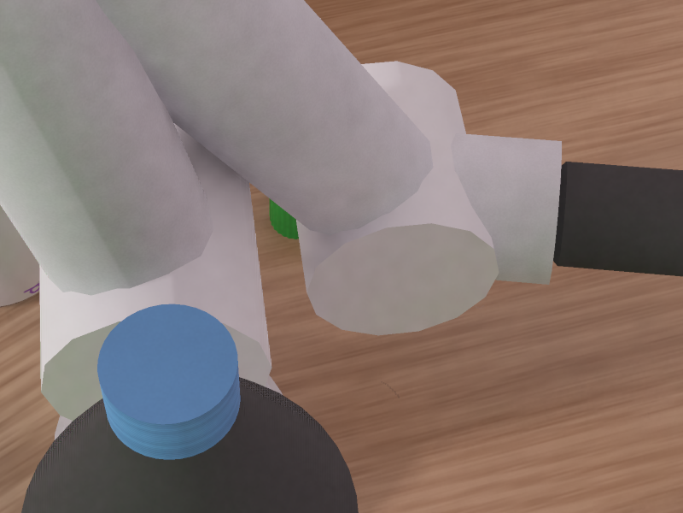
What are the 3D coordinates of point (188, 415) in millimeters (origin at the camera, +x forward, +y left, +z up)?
(291, 32, -33)

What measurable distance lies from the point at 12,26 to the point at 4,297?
0.33m

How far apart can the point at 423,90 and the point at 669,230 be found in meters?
0.12

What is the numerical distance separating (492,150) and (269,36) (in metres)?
0.16

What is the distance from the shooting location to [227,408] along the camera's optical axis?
0.30 meters

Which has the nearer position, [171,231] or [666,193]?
[171,231]

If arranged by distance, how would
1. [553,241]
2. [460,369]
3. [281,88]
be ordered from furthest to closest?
[460,369] > [553,241] > [281,88]

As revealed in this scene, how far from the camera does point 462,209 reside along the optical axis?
1.791ft

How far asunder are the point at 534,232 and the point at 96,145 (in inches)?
8.43

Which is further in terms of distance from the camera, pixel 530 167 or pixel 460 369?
pixel 460 369

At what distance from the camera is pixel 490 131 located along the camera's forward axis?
74.9cm

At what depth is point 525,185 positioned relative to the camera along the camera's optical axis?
55.4 cm

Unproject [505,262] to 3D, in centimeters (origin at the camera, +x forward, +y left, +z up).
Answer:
(56.2, -6.6, -0.2)

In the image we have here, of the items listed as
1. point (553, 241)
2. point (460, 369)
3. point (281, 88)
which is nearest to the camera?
point (281, 88)

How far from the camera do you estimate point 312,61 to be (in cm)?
45.5

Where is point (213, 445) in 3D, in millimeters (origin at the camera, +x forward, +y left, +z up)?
(305, 28, -41)

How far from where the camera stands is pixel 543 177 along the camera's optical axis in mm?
554

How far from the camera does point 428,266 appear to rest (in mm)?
556

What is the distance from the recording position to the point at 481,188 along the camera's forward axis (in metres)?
0.56

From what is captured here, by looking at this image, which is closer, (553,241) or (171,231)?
(171,231)

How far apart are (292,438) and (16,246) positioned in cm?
33.1

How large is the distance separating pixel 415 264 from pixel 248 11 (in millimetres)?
168

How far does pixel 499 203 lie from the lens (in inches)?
21.78
